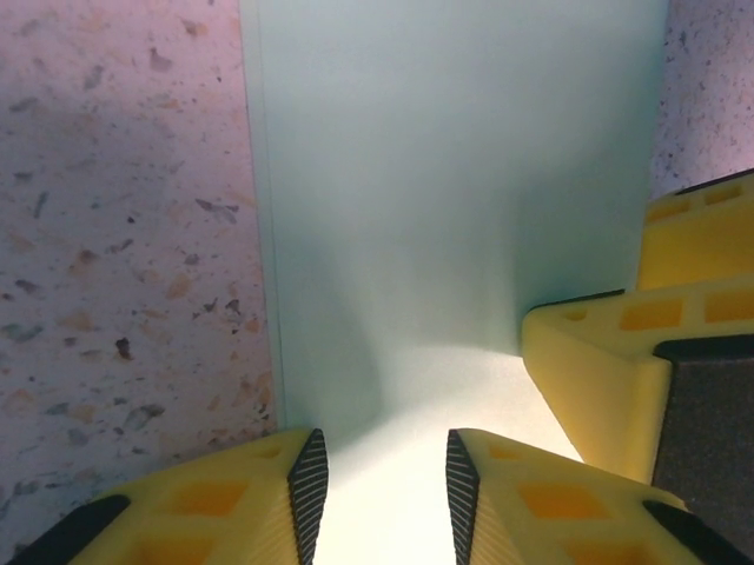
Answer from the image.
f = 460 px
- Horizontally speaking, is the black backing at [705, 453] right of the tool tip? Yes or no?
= yes
